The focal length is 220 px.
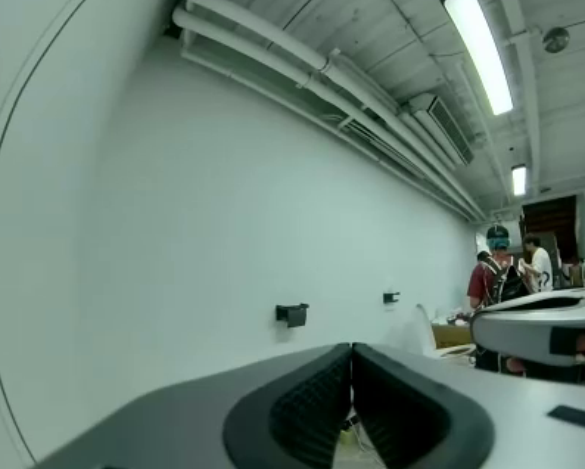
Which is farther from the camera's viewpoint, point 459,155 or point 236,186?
point 459,155

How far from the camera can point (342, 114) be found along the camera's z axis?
1.80m

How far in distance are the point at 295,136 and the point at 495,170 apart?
331.0 centimetres

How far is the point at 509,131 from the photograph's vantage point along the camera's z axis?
5.537ft

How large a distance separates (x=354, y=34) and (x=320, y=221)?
1434mm

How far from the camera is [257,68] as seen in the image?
61.43 inches

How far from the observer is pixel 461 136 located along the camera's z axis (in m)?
1.84

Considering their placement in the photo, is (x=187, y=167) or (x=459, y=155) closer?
(x=187, y=167)

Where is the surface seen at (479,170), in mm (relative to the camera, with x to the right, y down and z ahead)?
(2894, -1062, 2645)

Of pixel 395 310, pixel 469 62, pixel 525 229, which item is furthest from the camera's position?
pixel 525 229

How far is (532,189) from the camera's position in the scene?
255.2cm

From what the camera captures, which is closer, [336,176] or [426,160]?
[336,176]

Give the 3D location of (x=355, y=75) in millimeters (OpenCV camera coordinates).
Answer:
(423, -1219, 1441)

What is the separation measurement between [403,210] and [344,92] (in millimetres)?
1515

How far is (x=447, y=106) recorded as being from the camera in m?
1.70

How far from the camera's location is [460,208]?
346.2 cm

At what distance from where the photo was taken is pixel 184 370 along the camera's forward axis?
1007mm

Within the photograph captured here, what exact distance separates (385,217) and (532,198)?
3.80m

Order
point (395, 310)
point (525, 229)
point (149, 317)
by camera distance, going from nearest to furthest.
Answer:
point (149, 317) < point (395, 310) < point (525, 229)

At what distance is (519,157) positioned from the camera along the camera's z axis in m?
2.01

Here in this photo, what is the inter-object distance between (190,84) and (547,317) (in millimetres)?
1738

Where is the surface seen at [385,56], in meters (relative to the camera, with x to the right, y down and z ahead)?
(0.650, -1.423, 1.375)

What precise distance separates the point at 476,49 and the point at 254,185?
168.4 centimetres
